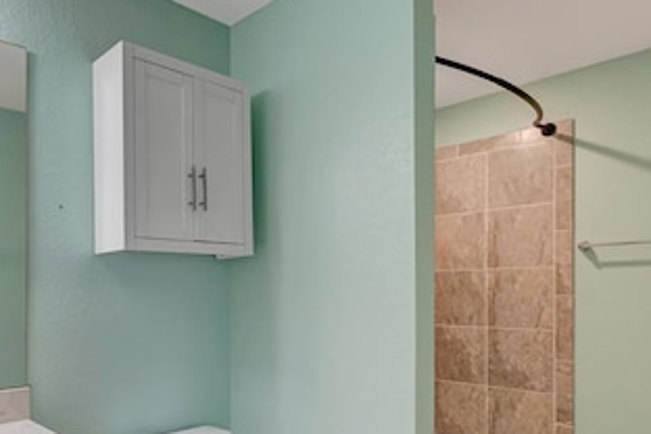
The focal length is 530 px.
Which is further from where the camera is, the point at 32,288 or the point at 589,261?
the point at 589,261

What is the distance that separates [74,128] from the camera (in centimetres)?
173

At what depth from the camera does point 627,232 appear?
2876 mm

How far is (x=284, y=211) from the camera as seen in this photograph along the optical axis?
6.77 ft

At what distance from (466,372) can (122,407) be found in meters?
2.13

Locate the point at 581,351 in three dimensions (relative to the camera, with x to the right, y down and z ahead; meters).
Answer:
(1.21, 0.69, 2.90)

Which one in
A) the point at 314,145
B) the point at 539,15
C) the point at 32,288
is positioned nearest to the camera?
the point at 32,288

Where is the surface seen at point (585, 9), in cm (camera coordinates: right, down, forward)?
(97, -78, 254)

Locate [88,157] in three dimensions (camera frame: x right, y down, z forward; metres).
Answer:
(-0.82, -0.20, 1.75)

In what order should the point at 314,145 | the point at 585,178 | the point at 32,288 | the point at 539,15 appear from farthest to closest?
the point at 585,178 > the point at 539,15 > the point at 314,145 > the point at 32,288

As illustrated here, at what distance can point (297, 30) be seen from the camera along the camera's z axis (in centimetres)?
212

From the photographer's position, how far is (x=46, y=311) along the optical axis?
156cm

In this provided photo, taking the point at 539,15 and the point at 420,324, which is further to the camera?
the point at 539,15

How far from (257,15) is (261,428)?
5.39 feet

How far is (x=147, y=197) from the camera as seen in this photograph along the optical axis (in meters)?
1.70

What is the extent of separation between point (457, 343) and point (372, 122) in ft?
6.09

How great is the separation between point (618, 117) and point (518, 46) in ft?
1.99

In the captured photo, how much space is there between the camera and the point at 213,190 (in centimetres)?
191

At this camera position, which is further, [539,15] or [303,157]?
[539,15]

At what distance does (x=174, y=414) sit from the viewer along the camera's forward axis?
188cm

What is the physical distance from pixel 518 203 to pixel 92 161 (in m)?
2.28

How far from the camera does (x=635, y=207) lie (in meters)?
2.88

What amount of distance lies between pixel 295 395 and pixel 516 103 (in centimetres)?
209
